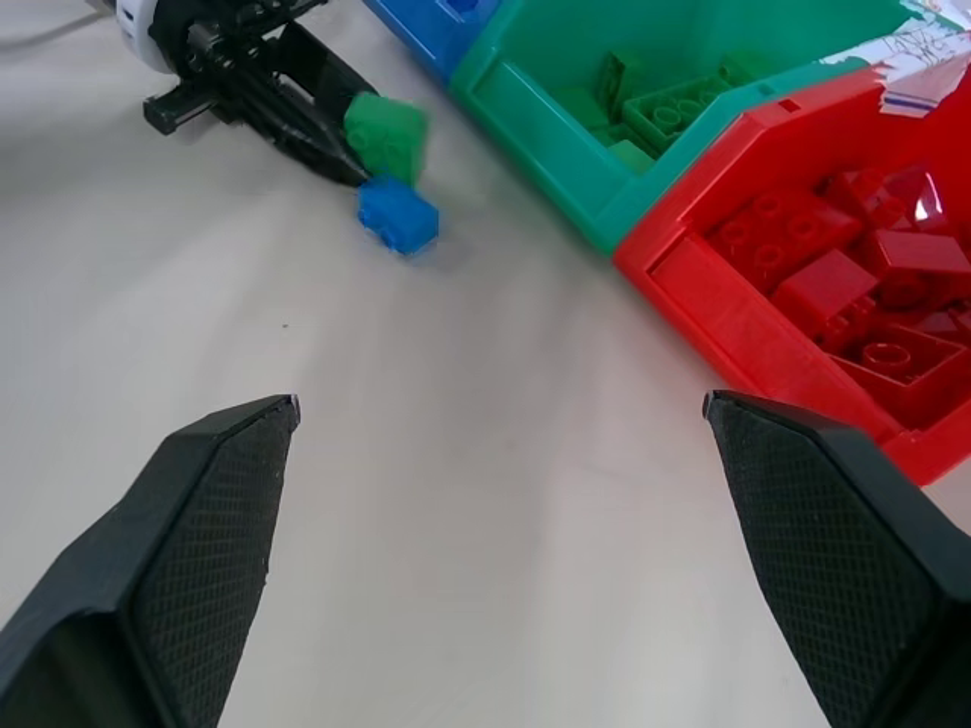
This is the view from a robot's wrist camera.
How about the green block at (386, 129), does it exceed 52 mm across?
Answer: no
Tell me the distance from the viewpoint to the green block at (386, 129).
Answer: 247 mm
